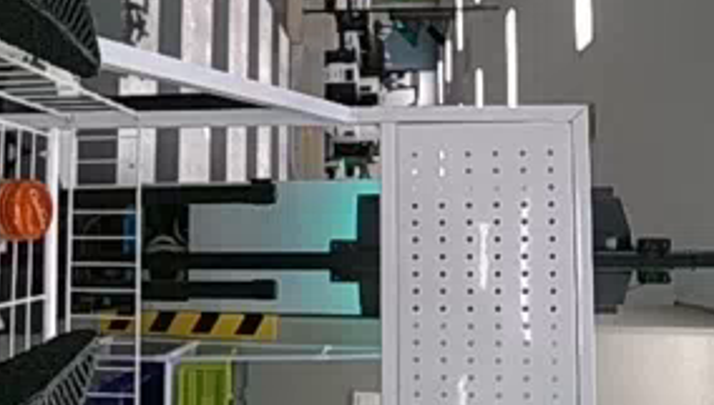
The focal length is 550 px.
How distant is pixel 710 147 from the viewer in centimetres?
260.9

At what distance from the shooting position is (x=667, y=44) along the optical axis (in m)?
3.008

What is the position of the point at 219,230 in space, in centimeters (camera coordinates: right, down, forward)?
(-58.5, 11.7, 227.6)

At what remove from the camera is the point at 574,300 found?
0.528 m

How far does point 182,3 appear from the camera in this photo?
3200 mm

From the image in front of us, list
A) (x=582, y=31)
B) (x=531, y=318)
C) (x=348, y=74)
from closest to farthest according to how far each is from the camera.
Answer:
(x=531, y=318)
(x=582, y=31)
(x=348, y=74)

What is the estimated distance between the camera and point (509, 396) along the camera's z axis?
1.708ft

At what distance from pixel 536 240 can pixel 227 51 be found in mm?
3918

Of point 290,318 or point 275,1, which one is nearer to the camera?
point 290,318

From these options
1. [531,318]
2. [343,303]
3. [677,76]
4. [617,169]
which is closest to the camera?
[531,318]

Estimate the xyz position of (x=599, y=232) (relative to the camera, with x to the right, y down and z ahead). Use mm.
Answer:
(623, 78, 1461)

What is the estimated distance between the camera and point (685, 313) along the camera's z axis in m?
2.439

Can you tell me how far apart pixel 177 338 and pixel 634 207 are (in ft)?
8.465

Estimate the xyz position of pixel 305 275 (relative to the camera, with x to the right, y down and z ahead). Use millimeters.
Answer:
(-215, 298, 2221)

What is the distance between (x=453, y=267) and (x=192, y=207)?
1946 millimetres

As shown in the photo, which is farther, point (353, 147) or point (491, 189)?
point (353, 147)

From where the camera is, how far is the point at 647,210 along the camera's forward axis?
3.080 m

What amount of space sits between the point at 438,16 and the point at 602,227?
5753mm

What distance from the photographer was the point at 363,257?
1420mm

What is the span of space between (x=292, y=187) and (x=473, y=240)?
1.785m

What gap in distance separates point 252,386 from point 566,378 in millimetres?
1894

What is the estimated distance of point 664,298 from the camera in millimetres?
2770

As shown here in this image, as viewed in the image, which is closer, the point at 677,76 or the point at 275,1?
the point at 677,76
